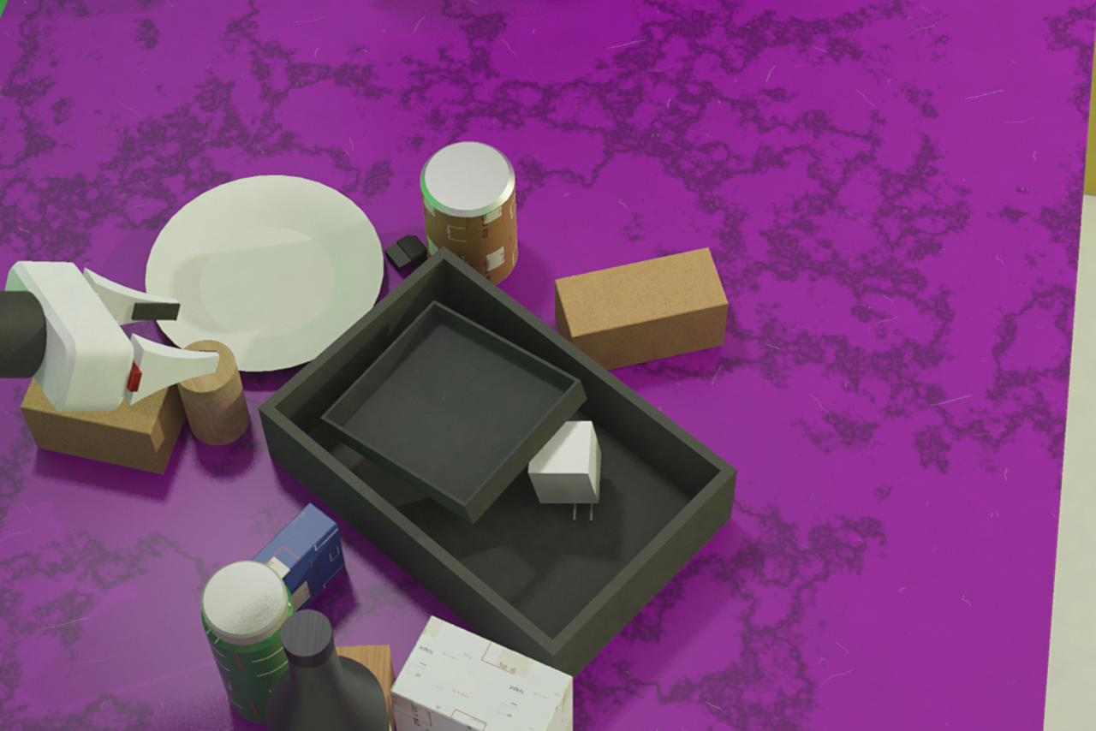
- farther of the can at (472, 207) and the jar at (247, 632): the can
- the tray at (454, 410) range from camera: 1.59 m
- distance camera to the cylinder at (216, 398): 1.60 m
